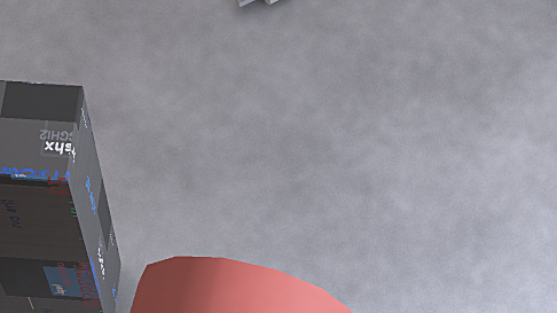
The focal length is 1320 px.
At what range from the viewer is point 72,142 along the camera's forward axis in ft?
1.64

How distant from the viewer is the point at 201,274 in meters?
0.34

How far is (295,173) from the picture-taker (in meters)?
0.70

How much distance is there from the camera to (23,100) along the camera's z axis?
1.664 feet

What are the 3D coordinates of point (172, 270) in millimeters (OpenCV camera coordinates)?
(-27, 29, 343)

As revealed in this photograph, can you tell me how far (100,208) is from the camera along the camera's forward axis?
1.911 ft

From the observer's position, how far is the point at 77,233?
536mm

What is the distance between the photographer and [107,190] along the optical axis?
0.69m

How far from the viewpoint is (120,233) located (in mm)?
679

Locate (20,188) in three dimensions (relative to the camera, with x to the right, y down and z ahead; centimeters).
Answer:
(-9.8, 1.2, 50.1)

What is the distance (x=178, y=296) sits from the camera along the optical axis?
338 mm
